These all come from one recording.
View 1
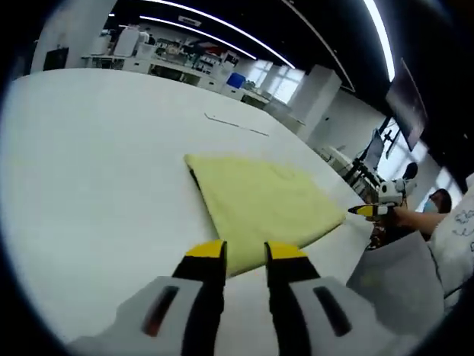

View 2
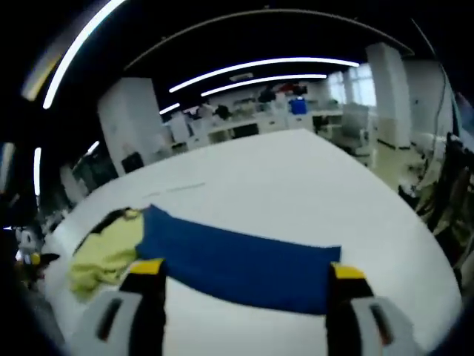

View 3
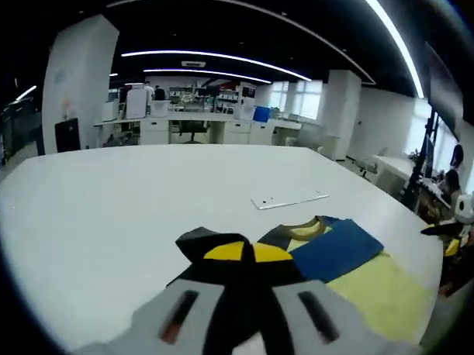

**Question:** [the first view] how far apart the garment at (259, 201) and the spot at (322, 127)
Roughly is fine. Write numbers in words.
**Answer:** five hundred fifty centimetres

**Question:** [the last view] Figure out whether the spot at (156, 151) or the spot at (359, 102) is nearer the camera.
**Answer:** the spot at (156, 151)

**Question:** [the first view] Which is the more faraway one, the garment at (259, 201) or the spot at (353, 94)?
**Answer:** the spot at (353, 94)

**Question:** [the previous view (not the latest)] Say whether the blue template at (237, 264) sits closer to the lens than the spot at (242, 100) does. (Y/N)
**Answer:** Y

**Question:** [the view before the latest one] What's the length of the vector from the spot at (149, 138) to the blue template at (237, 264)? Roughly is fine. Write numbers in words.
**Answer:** three hundred twenty-five centimetres

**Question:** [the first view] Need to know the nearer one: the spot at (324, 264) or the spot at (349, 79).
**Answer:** the spot at (324, 264)

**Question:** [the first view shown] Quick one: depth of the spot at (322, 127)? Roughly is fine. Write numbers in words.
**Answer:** four hundred sixty-six centimetres

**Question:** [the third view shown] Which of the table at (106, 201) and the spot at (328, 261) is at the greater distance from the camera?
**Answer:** the table at (106, 201)

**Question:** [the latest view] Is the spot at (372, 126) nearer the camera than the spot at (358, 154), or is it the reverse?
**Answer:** the spot at (372, 126)

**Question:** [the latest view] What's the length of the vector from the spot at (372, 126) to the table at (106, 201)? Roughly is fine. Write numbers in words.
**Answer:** five hundred fifty-nine centimetres

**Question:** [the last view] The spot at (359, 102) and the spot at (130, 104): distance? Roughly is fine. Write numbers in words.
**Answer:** five hundred thirty-seven centimetres

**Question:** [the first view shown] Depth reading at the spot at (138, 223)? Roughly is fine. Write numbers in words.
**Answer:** fifteen centimetres

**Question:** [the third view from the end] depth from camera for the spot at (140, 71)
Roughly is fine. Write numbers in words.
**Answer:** one hundred fifty-one centimetres

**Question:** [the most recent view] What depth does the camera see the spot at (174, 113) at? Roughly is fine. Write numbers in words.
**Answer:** two hundred thirty-seven centimetres

